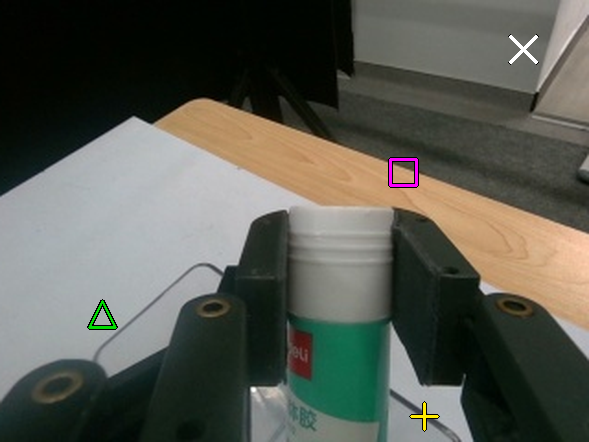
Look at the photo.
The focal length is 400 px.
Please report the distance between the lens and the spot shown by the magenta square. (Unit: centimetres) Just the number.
38.8
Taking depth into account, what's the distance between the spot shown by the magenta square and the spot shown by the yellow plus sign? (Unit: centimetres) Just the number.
23.3
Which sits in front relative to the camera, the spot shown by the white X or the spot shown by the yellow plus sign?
spot shown by the yellow plus sign
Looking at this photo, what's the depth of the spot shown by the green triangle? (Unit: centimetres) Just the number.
30.0
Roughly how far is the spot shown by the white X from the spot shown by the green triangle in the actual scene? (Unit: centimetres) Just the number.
152.2
